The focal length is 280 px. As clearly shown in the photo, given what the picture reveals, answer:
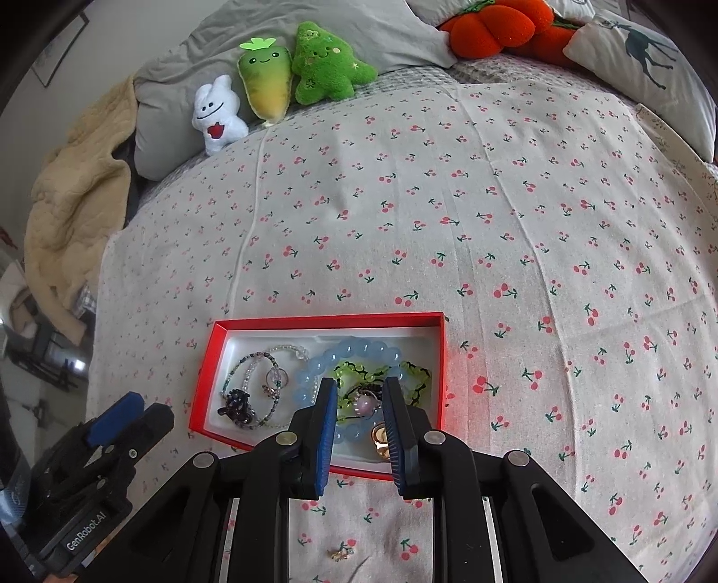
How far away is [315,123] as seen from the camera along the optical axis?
1.039 feet

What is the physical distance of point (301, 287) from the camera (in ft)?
0.81

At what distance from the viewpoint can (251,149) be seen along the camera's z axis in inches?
13.59

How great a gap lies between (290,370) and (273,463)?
0.396ft

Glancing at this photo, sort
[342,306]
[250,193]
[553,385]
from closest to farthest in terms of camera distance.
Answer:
[553,385] < [342,306] < [250,193]

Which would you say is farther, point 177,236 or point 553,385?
point 177,236

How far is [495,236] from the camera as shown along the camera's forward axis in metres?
0.21

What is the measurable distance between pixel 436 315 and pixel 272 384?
118 millimetres

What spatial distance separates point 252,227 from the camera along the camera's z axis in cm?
31.2

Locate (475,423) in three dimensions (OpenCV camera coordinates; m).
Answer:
(0.075, 0.070, 0.161)

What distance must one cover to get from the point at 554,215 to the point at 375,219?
0.578 ft

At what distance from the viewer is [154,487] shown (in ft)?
0.67

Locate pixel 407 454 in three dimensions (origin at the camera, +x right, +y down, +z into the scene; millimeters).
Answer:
(13, 38, 68)

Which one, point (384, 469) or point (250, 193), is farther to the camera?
point (250, 193)

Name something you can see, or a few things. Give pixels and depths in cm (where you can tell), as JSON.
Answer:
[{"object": "small gold earring", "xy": [341, 554]}, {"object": "red box", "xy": [204, 395], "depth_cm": 18.4}, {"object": "small hoop earring", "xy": [272, 381]}, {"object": "thin hoop earring", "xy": [377, 401]}]

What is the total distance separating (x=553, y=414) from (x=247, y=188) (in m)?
0.42

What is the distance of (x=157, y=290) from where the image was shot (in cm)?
33.3

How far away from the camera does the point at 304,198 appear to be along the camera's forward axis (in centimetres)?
29.8
